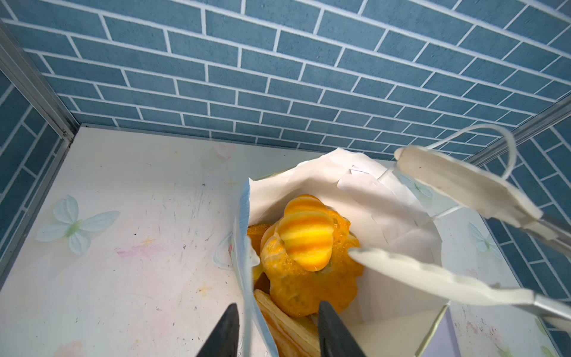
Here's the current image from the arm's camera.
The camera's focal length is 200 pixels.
The surface at (477, 53) and the surface at (435, 112): which of them is farther from the lens?
Answer:
the surface at (435, 112)
How far back from the lens is the surface at (237, 316)? No need to be exact.
Answer:
approx. 91 mm
what is distance of the surface at (219, 51) to the camera
No need to be exact.
Answer:
approx. 366 mm
Not the pixel distance, the real one: how far is the surface at (237, 316) from the surface at (459, 334)? No need to be exact.
Answer:
approx. 592 mm
